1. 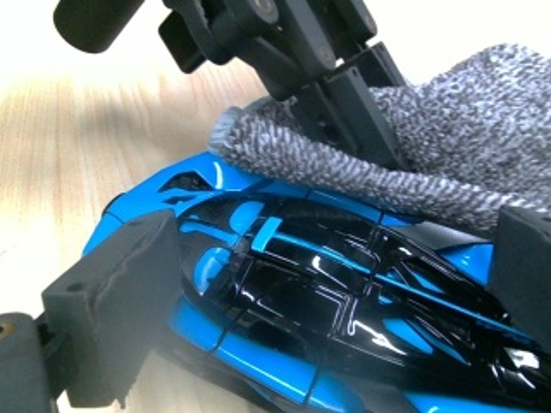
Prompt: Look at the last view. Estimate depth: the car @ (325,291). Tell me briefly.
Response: Around 0.086 metres.

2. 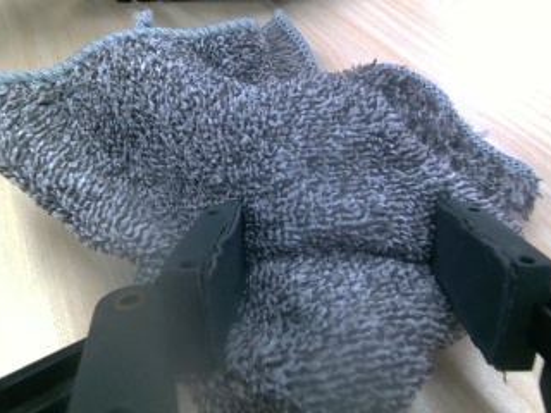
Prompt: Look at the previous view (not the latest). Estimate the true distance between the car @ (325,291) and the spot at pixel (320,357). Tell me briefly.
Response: 0.014 metres

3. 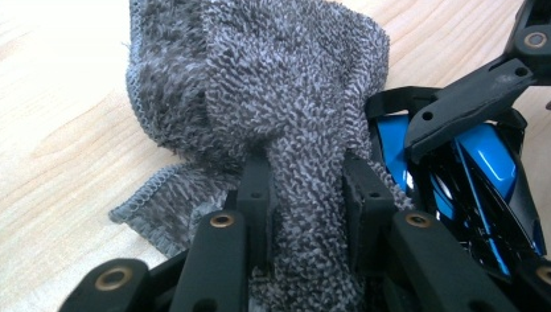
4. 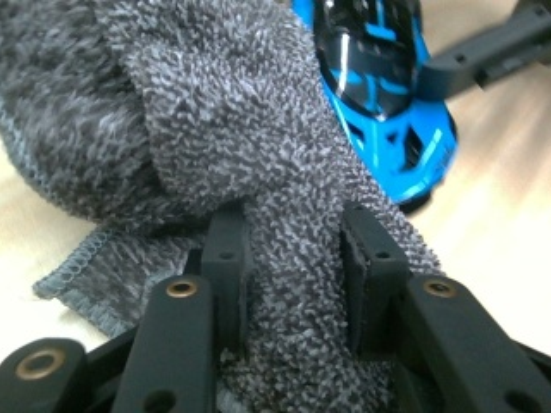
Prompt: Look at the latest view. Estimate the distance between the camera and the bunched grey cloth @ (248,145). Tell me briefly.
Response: Roughly 0.080 metres from the viewpoint.

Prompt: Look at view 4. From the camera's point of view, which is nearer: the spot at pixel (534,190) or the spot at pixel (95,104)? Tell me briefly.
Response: Closer: the spot at pixel (95,104)

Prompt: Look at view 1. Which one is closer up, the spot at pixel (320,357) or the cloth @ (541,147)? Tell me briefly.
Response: The spot at pixel (320,357) is closer to the camera.

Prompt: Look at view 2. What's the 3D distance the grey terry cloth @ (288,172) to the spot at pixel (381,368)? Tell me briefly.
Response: 0.052 metres

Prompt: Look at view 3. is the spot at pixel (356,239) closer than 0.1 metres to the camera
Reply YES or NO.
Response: YES

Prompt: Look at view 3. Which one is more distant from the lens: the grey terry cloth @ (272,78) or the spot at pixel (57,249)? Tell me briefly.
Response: That's the spot at pixel (57,249).

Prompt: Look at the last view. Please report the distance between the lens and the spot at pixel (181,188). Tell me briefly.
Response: 0.081 metres, roughly.

